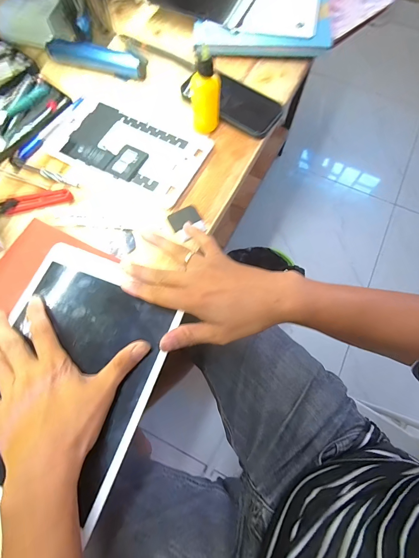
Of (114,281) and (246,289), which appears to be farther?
(114,281)

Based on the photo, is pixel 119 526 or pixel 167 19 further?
pixel 167 19

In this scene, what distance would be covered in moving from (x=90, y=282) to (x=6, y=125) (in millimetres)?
262

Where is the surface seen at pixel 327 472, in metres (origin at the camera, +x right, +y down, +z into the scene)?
(0.143, 0.234, 0.352)

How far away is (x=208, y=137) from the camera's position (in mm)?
400

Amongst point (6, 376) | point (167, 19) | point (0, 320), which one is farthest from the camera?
point (167, 19)

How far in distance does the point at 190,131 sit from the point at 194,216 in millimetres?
133

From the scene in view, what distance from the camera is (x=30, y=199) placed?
1.197 feet

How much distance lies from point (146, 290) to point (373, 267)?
103.0 cm

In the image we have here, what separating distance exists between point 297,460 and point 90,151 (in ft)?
1.64

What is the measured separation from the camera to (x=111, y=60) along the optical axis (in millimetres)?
427

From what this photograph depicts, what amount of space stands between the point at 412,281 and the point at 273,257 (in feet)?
1.94

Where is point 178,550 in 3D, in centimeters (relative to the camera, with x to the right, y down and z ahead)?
(-3.7, 32.4, 34.8)

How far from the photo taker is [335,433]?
0.41 m

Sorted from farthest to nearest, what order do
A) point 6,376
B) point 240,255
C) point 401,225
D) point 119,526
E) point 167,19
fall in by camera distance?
point 401,225 → point 240,255 → point 167,19 → point 119,526 → point 6,376

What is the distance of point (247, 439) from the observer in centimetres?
45.4

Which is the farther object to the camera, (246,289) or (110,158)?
(110,158)

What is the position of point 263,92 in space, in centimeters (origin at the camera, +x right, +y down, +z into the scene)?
(8.2, -28.0, 43.7)

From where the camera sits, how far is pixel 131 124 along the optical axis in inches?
16.05

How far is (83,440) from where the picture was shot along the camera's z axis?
0.24 meters

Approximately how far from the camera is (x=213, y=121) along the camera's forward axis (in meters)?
0.40

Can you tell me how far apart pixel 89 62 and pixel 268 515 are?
2.168 feet

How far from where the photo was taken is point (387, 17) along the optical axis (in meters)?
1.33
